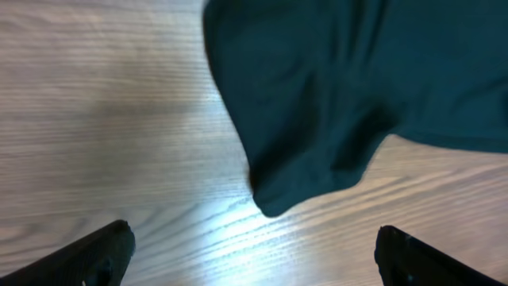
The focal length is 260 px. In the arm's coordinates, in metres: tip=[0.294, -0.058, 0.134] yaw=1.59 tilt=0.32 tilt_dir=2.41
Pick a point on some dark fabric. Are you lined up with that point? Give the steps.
Dark fabric: pixel (341, 72)
Where the gripper would land: (218, 147)
Offset right in the image ≈ 0.114 m
Offset up in the image ≈ 0.067 m
Image right, in the arm's axes = (cos(yaw), sin(yaw)) = (cos(1.59), sin(1.59)) = (-0.019, 1.000)
Image up, in the arm's axes = (-sin(yaw), cos(yaw)) = (-1.000, -0.019)
Move = offset right * image right + offset up * image up = 0.114 * (-0.019, 1.000) + 0.067 * (-1.000, -0.019) = (-0.069, 0.113) m
Target = tip + move = (0.294, -0.058) + (-0.069, 0.113) = (0.225, 0.055) m
Distance to move = sqrt((-0.069)^2 + 0.113^2) = 0.132 m
Lined up (within 0.02 m)? 0.132 >= 0.02, so no
